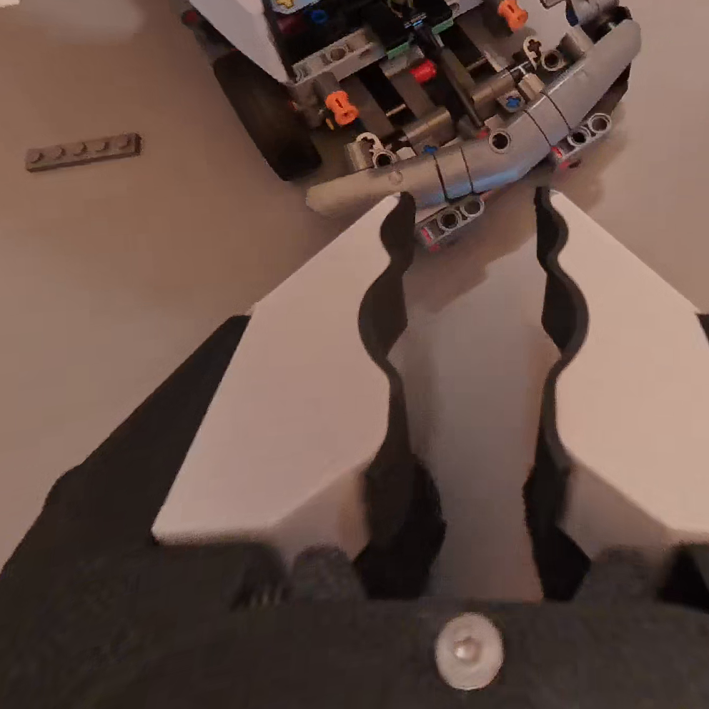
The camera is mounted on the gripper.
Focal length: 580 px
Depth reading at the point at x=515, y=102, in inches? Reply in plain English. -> It's roughly 5.9 inches from the lens.
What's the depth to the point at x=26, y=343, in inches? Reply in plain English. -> 8.6 inches.
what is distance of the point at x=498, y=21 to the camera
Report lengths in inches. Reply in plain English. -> 5.9 inches or so.
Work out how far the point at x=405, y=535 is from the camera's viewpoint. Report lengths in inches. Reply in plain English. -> It's about 6.8 inches away.
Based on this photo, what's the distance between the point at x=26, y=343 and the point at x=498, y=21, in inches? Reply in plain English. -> Looks like 7.3 inches.
